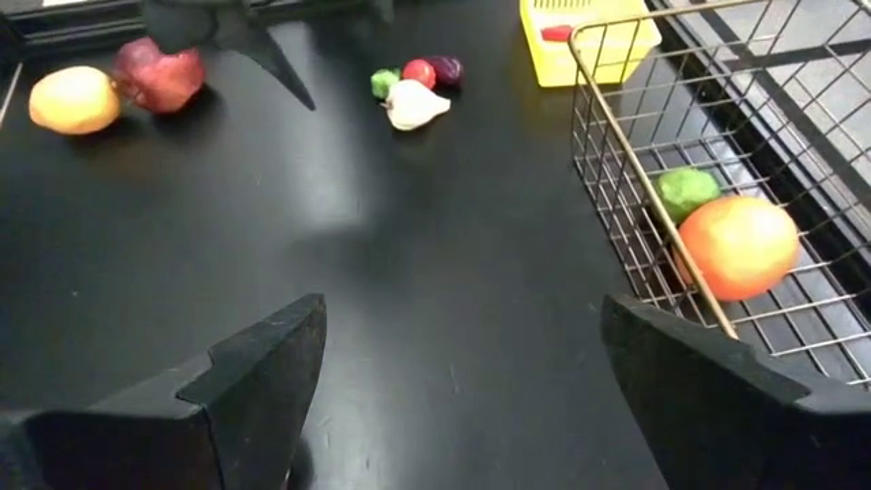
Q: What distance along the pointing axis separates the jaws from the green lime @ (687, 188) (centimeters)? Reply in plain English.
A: The fingertips would come level with the green lime @ (687, 188) after a forward move of 23.4 cm.
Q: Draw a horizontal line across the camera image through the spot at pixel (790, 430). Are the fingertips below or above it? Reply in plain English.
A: The fingertips appear above the spot at pixel (790, 430) in the camera image.
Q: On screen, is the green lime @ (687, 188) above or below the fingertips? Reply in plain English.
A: The green lime @ (687, 188) appears above the fingertips in the picture.
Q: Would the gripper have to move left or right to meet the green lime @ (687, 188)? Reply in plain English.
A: In the photo, the green lime @ (687, 188) is found to the right of the gripper.
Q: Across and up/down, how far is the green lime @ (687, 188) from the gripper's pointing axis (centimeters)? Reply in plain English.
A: To center the green lime @ (687, 188) on the tool axis, the gripper moves 18.3 cm right and 2.3 cm down.
